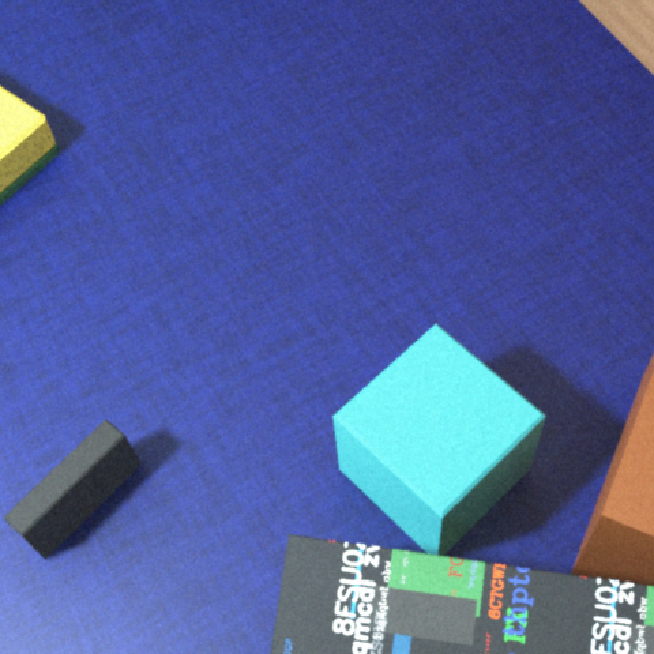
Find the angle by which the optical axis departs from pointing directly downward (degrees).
30
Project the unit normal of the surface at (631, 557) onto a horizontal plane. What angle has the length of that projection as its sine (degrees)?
90
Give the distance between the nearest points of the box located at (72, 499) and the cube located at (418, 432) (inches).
3.2
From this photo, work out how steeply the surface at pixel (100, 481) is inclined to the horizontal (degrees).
90
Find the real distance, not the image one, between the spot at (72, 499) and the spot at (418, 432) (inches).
5.4
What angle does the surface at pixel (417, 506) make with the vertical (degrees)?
0
